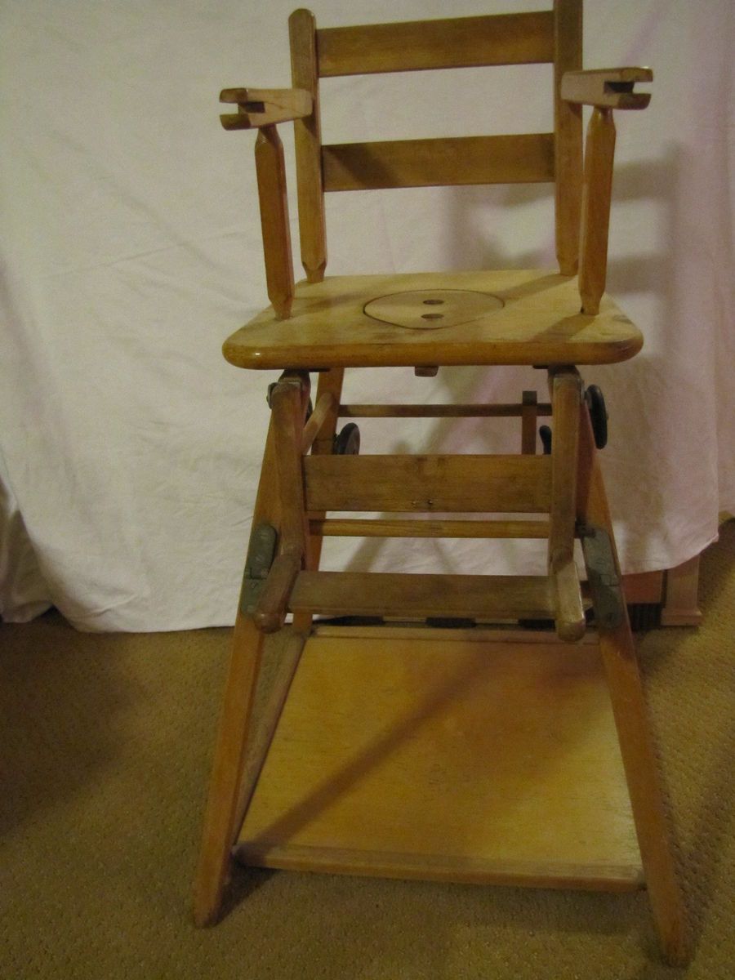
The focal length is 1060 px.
### Could you tell me the width of the metal hardware at (603, 577)?
2 centimetres

### From end to end, how long is the metal hardware at (603, 577)?
8 centimetres

### What's the span of the wooden seat at (435, 322) along its longest direction?
31 centimetres

